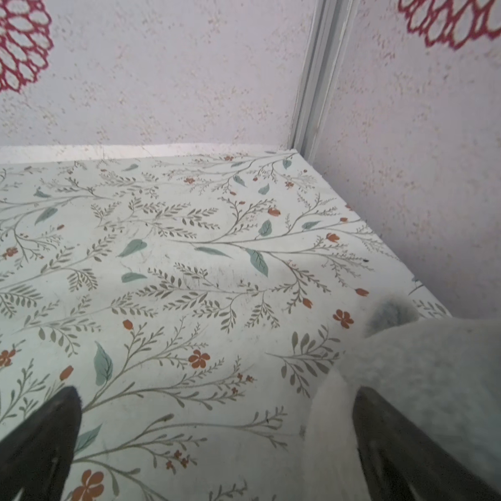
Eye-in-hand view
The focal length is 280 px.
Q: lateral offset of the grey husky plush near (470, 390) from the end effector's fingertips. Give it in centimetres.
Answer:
7.8 right
